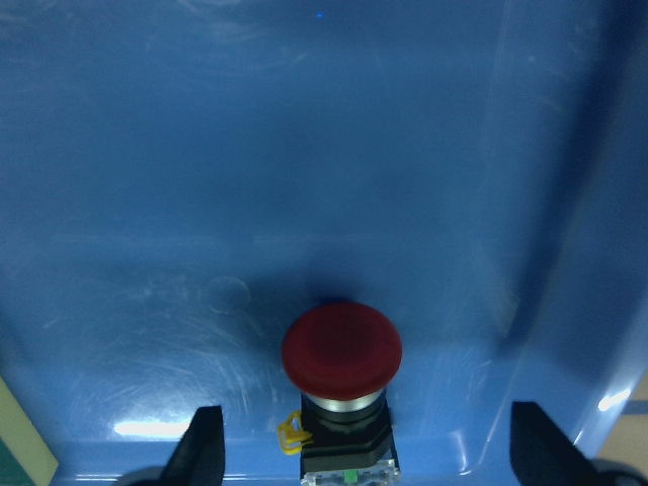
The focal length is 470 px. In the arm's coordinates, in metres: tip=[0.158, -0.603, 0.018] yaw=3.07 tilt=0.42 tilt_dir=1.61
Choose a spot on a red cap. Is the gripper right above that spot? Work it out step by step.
Red cap: at (342, 349)
Spot straight below the gripper: (363, 413)
Offset right in the image ≈ -0.007 m
Offset up in the image ≈ 0.028 m
Image right, in the arm's axes = (cos(yaw), sin(yaw)) = (cos(3.07), sin(3.07)) = (-0.997, 0.072)
Image up, in the arm's axes = (-sin(yaw), cos(yaw)) = (-0.072, -0.997)
Move = offset right * image right + offset up * image up = -0.007 * (-0.997, 0.072) + 0.028 * (-0.072, -0.997) = (0.005, -0.028) m
New position = tip + move = (0.158, -0.603) + (0.005, -0.028) = (0.163, -0.631) m
Distance to move = sqrt(0.005^2 + (-0.028)^2) = 0.028 m
Lined up (within 0.02 m)? 0.028 >= 0.02, so no
